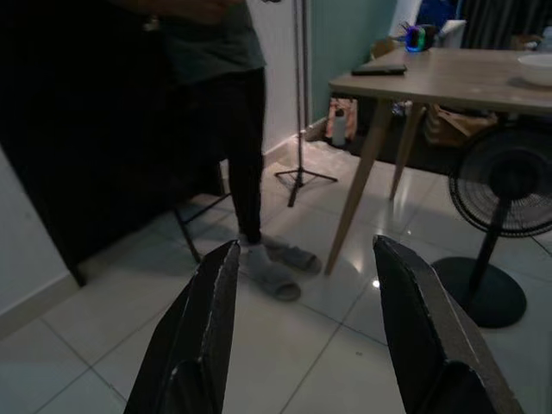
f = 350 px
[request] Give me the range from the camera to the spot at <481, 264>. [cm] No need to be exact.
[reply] Roughly 112 cm.
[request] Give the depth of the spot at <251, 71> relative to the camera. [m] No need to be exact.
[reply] Close to 1.08 m.
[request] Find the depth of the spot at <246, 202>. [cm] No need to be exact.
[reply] The depth is 121 cm.
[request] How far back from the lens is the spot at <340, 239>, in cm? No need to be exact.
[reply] 119 cm, roughly.
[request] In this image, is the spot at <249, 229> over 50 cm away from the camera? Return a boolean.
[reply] true
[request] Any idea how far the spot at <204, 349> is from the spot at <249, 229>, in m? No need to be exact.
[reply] Best guess: 1.21 m.
